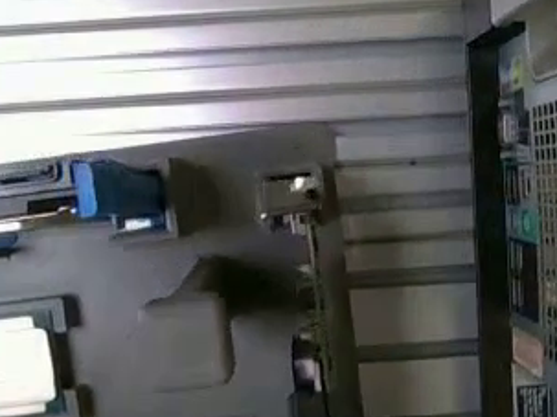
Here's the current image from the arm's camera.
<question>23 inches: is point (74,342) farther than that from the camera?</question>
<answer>Nope.</answer>
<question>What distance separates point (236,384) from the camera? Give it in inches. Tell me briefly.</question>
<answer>The camera is 14.4 inches from point (236,384).</answer>
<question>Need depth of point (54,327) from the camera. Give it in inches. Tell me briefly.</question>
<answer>Depth: 14.1 inches.</answer>
